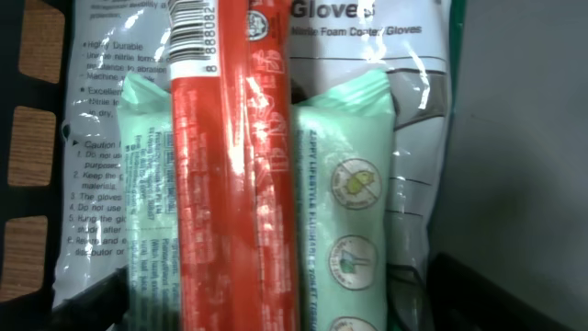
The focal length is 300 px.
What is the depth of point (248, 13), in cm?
7.1
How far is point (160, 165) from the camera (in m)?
0.078
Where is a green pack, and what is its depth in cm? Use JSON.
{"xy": [345, 118], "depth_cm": 7.4}
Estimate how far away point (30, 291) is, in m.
0.099
